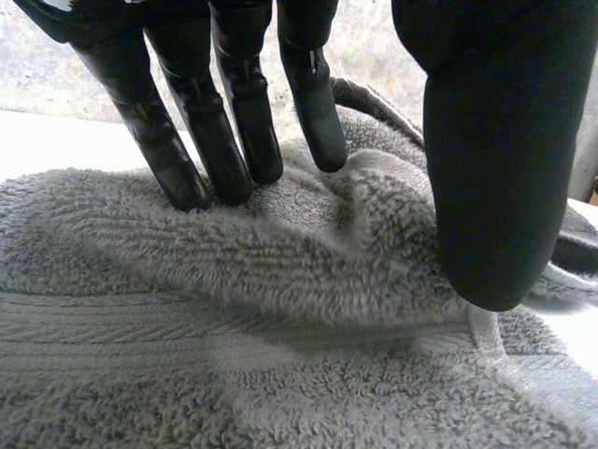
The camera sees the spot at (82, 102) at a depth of 53.2 cm.
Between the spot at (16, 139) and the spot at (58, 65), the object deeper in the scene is the spot at (58, 65).
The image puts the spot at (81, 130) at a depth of 45.0 cm.
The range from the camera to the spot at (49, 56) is 50.0 cm.
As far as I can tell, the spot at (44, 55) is 49.7 cm from the camera.
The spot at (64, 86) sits 51.8 cm from the camera.
